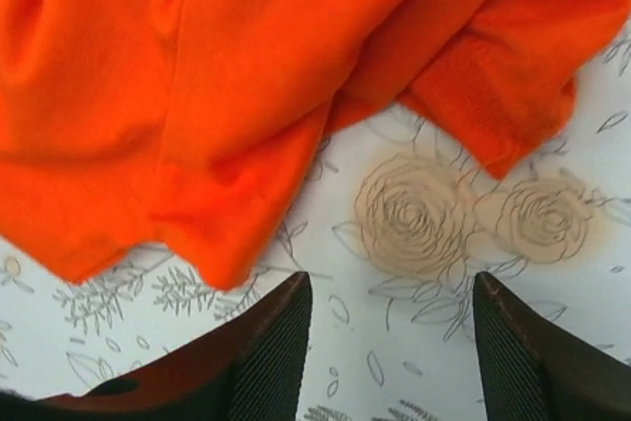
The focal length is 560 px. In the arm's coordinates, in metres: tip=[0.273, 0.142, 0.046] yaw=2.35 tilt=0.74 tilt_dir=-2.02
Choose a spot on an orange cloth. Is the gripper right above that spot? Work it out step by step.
Orange cloth: pixel (159, 30)
Going straight down, the gripper lands at: (423, 253)
Gap right in the image ~ -0.073 m
Gap up in the image ~ 0.069 m
Image right, in the arm's axes = (cos(yaw), sin(yaw)) = (cos(2.35), sin(2.35)) = (-0.703, 0.711)
Image up, in the arm's axes = (-sin(yaw), cos(yaw)) = (-0.711, -0.703)
Move = gap right * image right + gap up * image up = -0.073 * (-0.703, 0.711) + 0.069 * (-0.711, -0.703) = (0.002, -0.100) m
Target = tip + move = (0.273, 0.142) + (0.002, -0.100) = (0.275, 0.042) m
Distance to move = sqrt(0.002**2 + (-0.100)**2) = 0.100 m
Lined up (within 0.02 m)? 0.100 >= 0.02, so no
